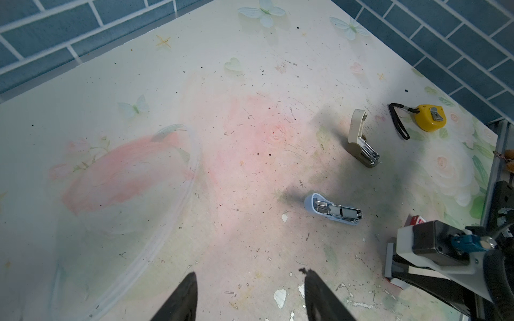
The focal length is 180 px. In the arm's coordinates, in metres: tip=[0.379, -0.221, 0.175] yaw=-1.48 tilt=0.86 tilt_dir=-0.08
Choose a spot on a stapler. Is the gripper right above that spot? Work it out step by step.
Stapler: pixel (359, 148)
Spot straight below the gripper: (225, 262)
Offset right in the picture ≈ 0.232 m
Offset up in the picture ≈ 0.172 m
Picture right, in the arm's axes = (cos(yaw), sin(yaw)) = (cos(-1.48), sin(-1.48)) = (0.091, -0.996)
Picture up, in the arm's axes = (-sin(yaw), cos(yaw)) = (0.996, 0.091)
Move = offset right · picture right + offset up · picture up = 0.232 · (0.091, -0.996) + 0.172 · (0.996, 0.091) = (0.192, -0.215) m
Goal = tip + move = (0.379, -0.221) + (0.192, -0.215) = (0.571, -0.436) m
Distance to move = √(0.192² + (-0.215)²) = 0.288 m
Lined up (within 0.02 m)? 0.288 ≥ 0.02, so no
